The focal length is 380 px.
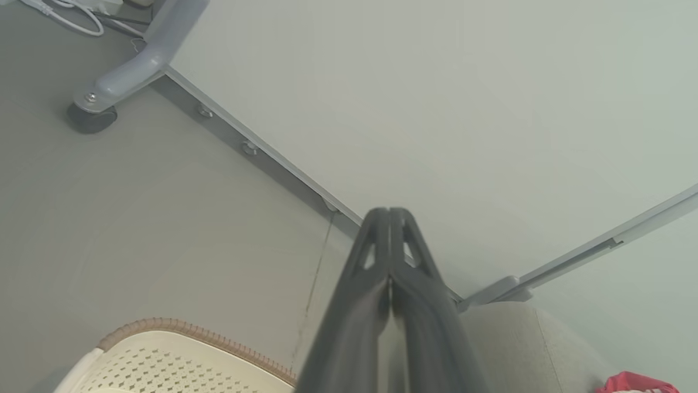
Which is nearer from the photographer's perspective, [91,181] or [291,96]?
[91,181]

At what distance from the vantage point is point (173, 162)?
68.8 centimetres

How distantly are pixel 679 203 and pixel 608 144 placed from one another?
0.883 feet

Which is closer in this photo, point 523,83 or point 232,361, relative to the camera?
point 232,361

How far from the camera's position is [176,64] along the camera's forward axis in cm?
69.6

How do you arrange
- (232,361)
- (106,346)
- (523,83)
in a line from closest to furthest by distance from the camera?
1. (106,346)
2. (232,361)
3. (523,83)

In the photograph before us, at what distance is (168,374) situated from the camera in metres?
0.44

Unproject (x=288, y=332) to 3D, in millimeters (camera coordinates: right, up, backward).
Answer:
(-98, -225, -664)

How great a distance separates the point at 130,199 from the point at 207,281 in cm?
16.6

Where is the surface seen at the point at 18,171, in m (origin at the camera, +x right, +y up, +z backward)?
(-0.420, 0.033, -0.514)

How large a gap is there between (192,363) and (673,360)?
4.757ft

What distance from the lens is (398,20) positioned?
58.3 cm

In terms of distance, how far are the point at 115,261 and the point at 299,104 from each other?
14.91 inches

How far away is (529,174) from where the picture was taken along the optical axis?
747 millimetres

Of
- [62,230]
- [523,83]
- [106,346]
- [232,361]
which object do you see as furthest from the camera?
[523,83]

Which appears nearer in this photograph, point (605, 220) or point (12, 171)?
point (12, 171)

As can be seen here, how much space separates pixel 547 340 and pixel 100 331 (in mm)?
628

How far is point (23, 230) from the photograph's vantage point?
0.48 metres

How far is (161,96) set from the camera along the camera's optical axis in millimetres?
750

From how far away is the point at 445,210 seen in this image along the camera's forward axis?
84.7cm

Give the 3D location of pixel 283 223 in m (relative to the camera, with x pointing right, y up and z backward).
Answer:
(-0.131, -0.053, -0.793)

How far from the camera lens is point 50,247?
496mm

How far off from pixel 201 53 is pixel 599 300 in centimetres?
113.0
